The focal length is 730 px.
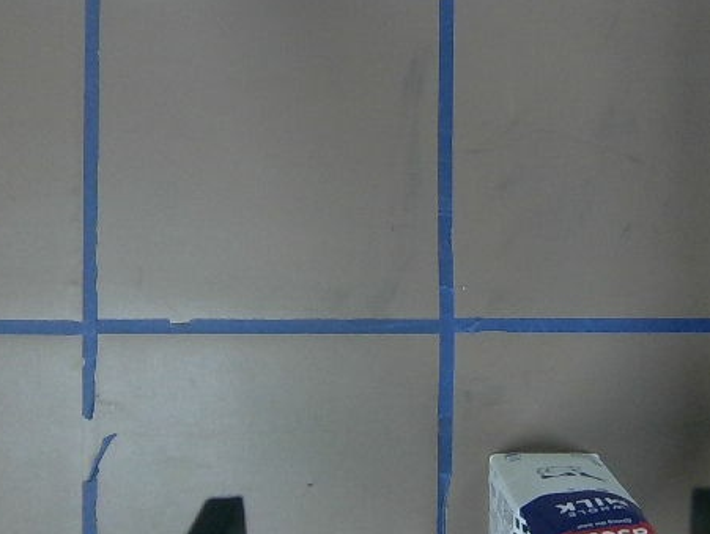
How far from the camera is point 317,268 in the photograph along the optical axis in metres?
0.505

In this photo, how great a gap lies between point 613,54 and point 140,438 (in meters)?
0.420

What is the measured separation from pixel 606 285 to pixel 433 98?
176 mm

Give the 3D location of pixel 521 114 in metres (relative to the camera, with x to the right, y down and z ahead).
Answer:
(0.115, -0.105, 0.490)

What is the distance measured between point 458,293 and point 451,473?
0.408 feet

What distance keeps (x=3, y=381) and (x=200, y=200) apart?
184 mm

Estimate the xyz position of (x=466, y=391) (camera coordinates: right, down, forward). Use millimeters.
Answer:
(77, 86, 502)

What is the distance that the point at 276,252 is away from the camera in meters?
0.507

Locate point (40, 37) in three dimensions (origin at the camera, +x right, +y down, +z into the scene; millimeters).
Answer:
(-215, -158, 511)

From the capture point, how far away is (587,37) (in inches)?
19.05

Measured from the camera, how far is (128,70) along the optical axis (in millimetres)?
508

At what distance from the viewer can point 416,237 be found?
499 mm

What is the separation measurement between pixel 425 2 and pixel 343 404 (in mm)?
282

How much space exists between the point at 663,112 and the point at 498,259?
15.2cm

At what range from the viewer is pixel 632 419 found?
49.5 centimetres

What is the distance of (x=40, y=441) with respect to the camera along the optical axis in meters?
0.525

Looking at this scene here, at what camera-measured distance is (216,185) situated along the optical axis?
507mm

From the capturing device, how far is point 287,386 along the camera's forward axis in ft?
1.676
